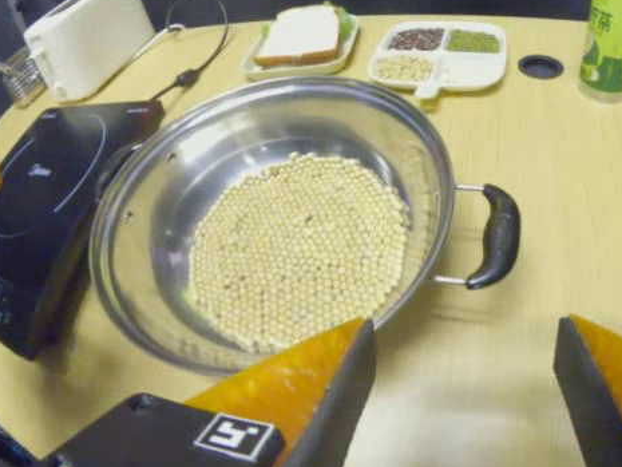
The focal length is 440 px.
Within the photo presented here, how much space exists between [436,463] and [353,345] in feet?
0.517

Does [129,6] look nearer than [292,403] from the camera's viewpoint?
No

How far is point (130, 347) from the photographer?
0.342 m

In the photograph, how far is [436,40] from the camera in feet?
1.570

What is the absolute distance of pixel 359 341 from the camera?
0.140 meters

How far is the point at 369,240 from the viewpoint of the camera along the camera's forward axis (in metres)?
0.336

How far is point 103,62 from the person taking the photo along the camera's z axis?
2.086ft

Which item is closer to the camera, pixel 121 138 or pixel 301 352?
pixel 301 352

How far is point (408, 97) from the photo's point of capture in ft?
1.440

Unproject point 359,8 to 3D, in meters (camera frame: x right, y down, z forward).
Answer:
(0.062, -0.463, 0.696)

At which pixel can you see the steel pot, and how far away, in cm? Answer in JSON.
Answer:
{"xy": [268, 218], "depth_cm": 38.1}

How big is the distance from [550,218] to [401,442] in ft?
0.722

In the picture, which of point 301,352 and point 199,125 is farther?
point 199,125

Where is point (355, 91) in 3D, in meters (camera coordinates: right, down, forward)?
(0.033, -0.132, 0.339)

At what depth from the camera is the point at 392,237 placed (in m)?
0.328

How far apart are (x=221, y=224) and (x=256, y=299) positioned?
0.096 metres

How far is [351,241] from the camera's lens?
342 millimetres

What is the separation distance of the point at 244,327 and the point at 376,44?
44.2cm
